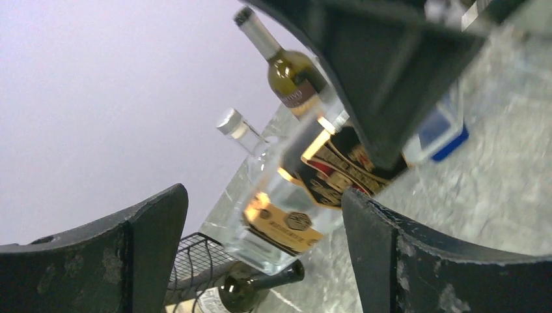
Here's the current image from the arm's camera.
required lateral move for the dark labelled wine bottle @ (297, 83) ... right
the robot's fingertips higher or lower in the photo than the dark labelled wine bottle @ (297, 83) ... lower
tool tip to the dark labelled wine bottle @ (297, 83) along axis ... 26.1 cm
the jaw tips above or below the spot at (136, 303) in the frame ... above
